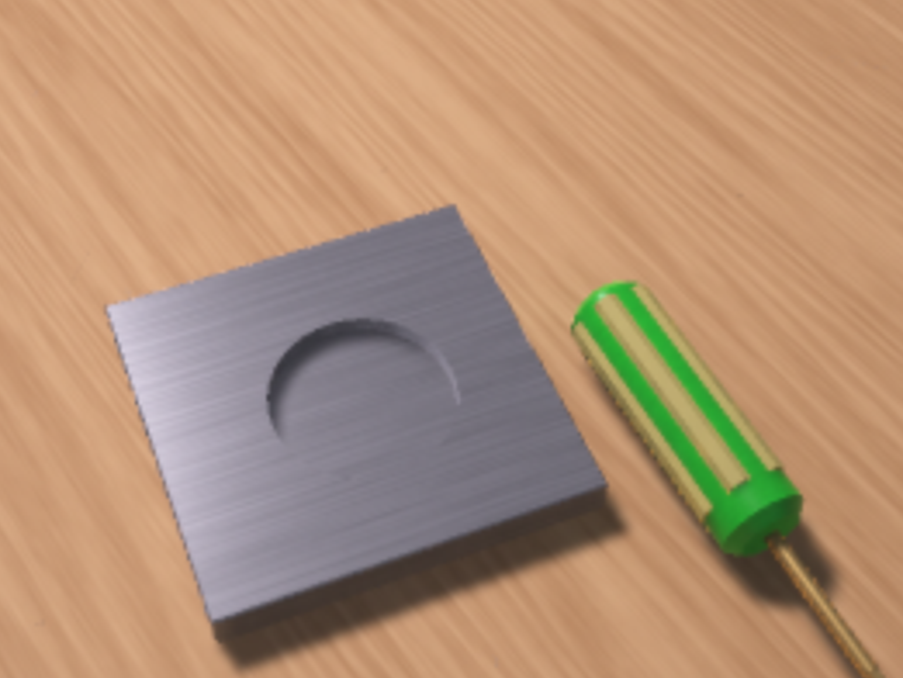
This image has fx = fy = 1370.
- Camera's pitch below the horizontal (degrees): 54 deg
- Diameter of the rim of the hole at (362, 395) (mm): 45 millimetres
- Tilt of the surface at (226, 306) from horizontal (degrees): 0 deg
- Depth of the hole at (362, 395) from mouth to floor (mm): 5 millimetres
